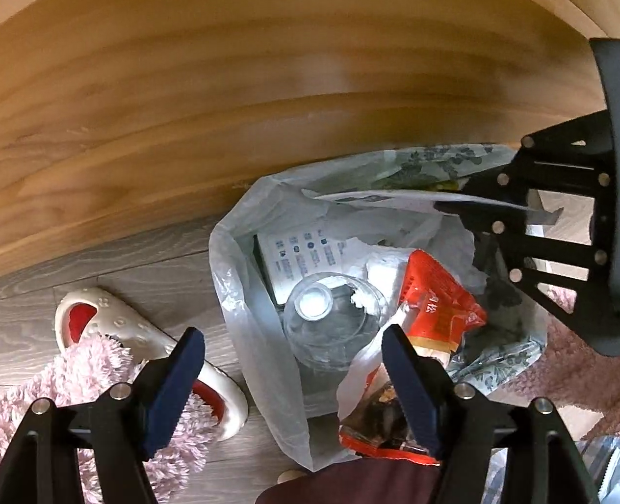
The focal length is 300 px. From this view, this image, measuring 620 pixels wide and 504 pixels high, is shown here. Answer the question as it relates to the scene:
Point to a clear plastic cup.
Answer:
(330, 316)

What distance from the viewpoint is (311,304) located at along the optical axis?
9.90 inches

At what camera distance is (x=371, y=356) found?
7.17 inches

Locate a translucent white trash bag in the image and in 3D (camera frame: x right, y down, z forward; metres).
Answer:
[262,316], at (-0.030, 0.041, 0.189)

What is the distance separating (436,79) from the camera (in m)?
0.103

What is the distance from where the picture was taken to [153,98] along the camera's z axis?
7.7 centimetres

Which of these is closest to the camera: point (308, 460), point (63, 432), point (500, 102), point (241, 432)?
point (63, 432)

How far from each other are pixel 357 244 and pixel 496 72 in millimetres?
195

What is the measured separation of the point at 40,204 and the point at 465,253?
1.092 ft

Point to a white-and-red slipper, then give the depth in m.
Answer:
(109,316), 0.279 m

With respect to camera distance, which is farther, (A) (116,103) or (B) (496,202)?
(B) (496,202)

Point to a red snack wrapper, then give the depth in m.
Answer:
(437, 301), 0.186 m

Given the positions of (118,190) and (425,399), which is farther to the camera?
(118,190)

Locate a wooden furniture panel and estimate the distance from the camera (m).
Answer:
[196,94], 0.084 m

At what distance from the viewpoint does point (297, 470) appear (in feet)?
1.153

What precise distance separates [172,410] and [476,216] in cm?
18.4

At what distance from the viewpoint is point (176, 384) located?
0.085m

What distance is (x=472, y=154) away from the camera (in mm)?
205

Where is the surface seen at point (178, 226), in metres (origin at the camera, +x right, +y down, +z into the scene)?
(-0.159, -0.031, 0.341)

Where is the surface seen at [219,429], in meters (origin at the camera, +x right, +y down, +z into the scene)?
(-0.108, 0.217, 0.312)

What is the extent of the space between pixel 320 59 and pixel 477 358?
277 millimetres

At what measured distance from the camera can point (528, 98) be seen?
126 mm
